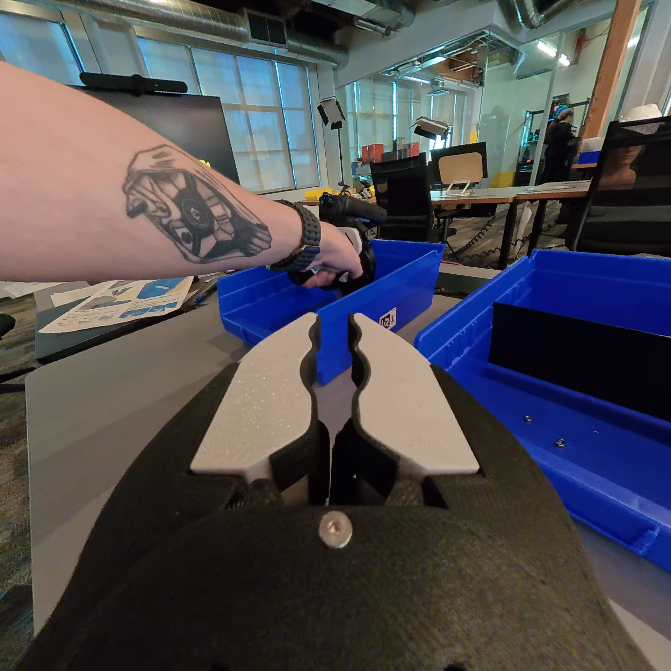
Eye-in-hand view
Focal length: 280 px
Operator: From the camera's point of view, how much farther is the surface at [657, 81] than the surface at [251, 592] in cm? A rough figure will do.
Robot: 381 cm.
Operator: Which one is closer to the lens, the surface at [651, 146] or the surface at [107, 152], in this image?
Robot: The surface at [107, 152].
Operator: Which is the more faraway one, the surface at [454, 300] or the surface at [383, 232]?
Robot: The surface at [383, 232].
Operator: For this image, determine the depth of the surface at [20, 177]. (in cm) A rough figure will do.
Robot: 12 cm.
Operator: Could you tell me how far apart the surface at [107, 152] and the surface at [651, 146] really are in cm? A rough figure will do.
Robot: 214 cm.
